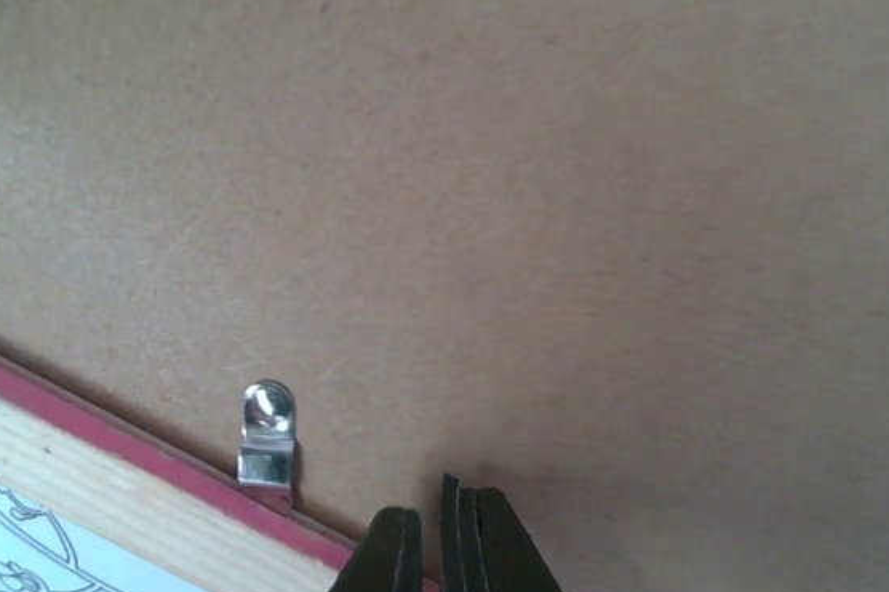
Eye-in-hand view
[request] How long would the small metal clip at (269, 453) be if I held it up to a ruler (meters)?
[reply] 0.018 meters
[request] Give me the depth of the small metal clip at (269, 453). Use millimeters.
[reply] 101 millimeters
